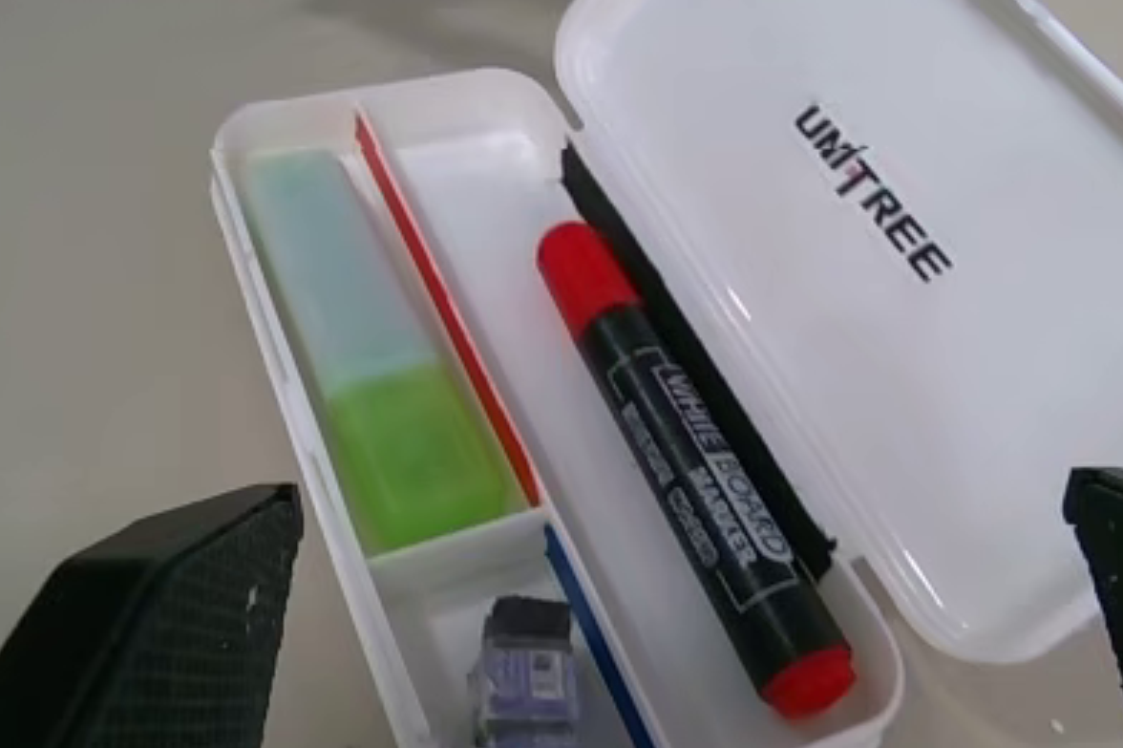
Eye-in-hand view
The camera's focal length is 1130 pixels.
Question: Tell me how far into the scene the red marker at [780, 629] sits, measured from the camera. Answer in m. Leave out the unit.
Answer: 0.202

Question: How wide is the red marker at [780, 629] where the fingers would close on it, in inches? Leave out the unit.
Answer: 0.7

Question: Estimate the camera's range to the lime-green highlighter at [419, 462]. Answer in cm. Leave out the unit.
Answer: 22.8

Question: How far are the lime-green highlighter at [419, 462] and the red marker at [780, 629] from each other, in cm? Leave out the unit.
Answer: 7.9

